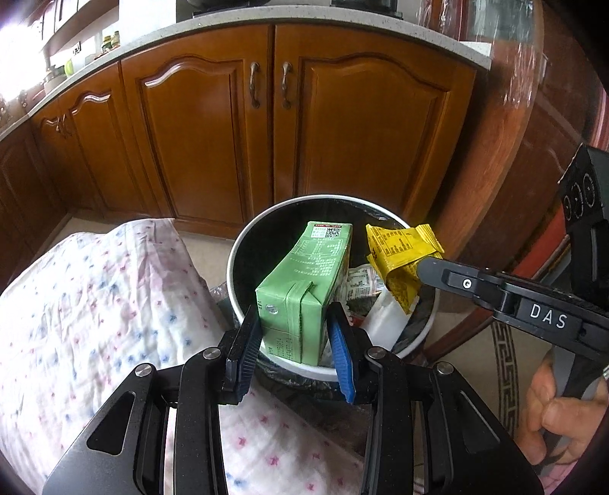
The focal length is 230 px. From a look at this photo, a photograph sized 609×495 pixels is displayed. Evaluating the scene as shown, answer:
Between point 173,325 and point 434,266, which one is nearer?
point 434,266

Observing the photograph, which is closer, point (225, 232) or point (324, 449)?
point (324, 449)

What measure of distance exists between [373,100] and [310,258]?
1.492ft

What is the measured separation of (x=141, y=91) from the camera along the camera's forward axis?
0.430m

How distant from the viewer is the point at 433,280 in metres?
0.127

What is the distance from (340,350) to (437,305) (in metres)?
0.137

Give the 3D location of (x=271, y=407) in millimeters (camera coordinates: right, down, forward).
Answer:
(-17, 123, 154)

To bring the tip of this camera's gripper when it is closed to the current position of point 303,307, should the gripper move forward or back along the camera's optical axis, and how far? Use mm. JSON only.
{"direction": "back", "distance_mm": 34}

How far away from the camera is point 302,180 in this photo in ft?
1.959

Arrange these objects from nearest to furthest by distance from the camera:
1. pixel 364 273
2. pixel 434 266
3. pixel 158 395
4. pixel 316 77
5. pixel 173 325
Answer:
pixel 158 395, pixel 434 266, pixel 173 325, pixel 364 273, pixel 316 77

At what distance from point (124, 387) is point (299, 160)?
1.883 ft

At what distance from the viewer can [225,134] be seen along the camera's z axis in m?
0.520

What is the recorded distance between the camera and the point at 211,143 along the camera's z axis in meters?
0.546

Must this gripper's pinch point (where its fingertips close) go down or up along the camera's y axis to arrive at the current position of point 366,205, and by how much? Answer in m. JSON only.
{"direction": "up", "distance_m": 0.087}

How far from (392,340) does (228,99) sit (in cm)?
55.9

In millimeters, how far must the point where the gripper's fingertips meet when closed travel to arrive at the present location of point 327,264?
35

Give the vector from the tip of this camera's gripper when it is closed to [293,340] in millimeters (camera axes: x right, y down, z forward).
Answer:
(0, 8, -23)

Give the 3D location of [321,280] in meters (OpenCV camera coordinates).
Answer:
(0.013, 0.014, 0.109)

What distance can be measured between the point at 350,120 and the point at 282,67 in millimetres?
190

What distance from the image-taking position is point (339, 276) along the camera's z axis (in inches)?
4.91

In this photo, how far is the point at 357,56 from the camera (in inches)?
13.24

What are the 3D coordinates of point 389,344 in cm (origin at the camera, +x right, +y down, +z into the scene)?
(9.2, 9.0, 19.8)

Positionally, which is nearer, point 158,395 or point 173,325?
point 158,395

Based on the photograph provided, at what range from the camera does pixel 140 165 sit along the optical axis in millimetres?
626

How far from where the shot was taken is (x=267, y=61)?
370 mm

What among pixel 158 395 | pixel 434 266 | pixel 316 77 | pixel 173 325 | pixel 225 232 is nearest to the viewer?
pixel 158 395

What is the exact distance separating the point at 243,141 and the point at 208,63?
22.5 cm
